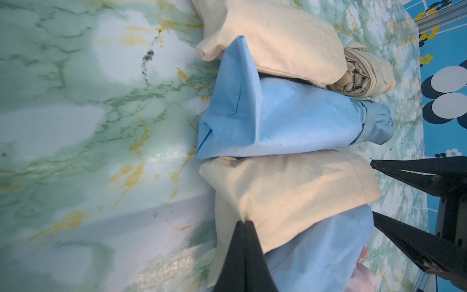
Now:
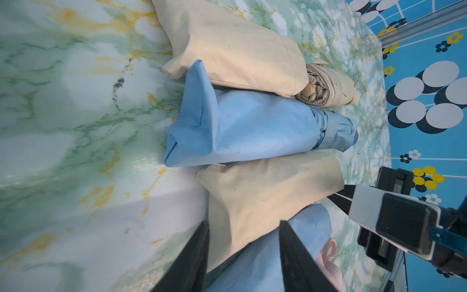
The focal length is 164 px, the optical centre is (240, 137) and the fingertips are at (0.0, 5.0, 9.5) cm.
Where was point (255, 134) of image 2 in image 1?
[298, 125]
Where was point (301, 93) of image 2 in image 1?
[337, 82]
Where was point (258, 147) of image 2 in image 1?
[300, 140]
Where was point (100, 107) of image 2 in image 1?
[130, 81]
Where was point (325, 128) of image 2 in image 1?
[364, 121]
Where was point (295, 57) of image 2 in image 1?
[333, 41]
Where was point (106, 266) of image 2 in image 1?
[135, 249]
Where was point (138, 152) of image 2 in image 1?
[167, 132]
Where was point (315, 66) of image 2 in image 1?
[352, 51]
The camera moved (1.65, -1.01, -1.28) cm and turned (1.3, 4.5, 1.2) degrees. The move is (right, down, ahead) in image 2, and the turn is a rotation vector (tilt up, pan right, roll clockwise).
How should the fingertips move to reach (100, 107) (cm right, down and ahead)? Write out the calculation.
Match in image 1: (130, 81)
Lens distortion: small
With the camera's turn undone = (130, 81) rotated by (-1.3, -4.5, -1.2) degrees = (110, 85)
Parallax in y = 85 - 107 = -22 px
Pixels from centre = 85 - 137 = -52 px
Depth = (focal length × move down - pixels from centre × move ahead) / parallax = (164 × (-1.01) - (-52) × (-1.28)) / (-22) = (-165.64 - 66.56) / (-22) = -232.2 / (-22) = 10.6 cm
Right of the camera = (x - centre x) × depth / focal length = (100 - 240) × 10.6 / 164 = -9.0 cm
Down from the camera = (y - centre y) × depth / focal length = (107 - 137) × 10.6 / 164 = -1.9 cm
Offset = (right, down, depth) - fingertips = (-9.0, -1.9, 10.6) - (0.0, 5.0, 9.5) = (-9.0, -6.9, 1.1) cm
Is that point where the fingertips would close? no
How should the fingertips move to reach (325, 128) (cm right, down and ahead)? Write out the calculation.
Match in image 1: (364, 121)
Lens distortion: small
With the camera's turn undone = (364, 121) rotated by (-1.3, -4.5, -1.2) degrees = (344, 123)
Parallax in x = 344 - 325 = 19 px
Pixels from centre = 344 - 240 = 104 px
Depth = (focal length × move right - pixels from centre × move ahead) / parallax = (164 × 1.65 - 104 × (-1.28)) / 19 = (270.6 - (-133.12)) / 19 = 403.72 / 19 = 21.2 cm
Right of the camera = (x - centre x) × depth / focal length = (325 - 240) × 21.2 / 164 = 11.0 cm
Down from the camera = (y - centre y) × depth / focal length = (128 - 137) × 21.2 / 164 = -1.2 cm
Offset = (right, down, depth) - fingertips = (11.0, -1.2, 21.2) - (0.0, 5.0, 9.5) = (11.0, -6.2, 11.7) cm
Is that point where the fingertips would close? no
